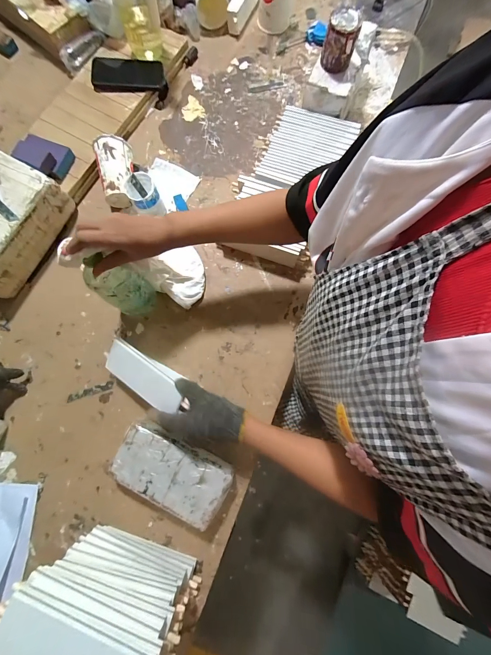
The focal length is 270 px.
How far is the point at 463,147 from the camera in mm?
189

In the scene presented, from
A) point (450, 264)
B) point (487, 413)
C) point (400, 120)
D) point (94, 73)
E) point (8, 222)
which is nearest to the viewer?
point (487, 413)

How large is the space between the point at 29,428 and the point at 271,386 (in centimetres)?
49.2

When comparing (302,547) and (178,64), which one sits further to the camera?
(302,547)

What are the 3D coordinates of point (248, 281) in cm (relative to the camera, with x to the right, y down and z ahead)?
(0.6, -10.3, 59.8)

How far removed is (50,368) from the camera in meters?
0.563

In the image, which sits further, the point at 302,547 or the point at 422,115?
the point at 302,547

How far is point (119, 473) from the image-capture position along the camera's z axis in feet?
1.506

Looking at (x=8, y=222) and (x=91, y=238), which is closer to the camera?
(x=91, y=238)

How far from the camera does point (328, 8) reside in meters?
0.796

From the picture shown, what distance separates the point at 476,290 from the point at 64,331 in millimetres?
677

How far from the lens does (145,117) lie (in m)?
0.702

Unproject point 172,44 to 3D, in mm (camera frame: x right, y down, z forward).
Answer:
(-196, -759, 717)

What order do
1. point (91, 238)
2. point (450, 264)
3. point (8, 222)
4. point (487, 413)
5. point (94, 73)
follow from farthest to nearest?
point (94, 73) → point (8, 222) → point (91, 238) → point (450, 264) → point (487, 413)

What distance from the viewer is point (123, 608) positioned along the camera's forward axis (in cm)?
33.6

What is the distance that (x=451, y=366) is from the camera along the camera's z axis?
0.182 meters

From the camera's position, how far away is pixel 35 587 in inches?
12.65

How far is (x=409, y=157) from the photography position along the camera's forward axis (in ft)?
0.723

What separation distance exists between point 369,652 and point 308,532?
1.332 ft

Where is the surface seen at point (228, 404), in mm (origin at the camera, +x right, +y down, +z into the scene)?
(-27, 123, 429)

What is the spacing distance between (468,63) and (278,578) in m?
1.590

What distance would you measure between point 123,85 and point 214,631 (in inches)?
74.98

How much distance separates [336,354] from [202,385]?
0.323 metres
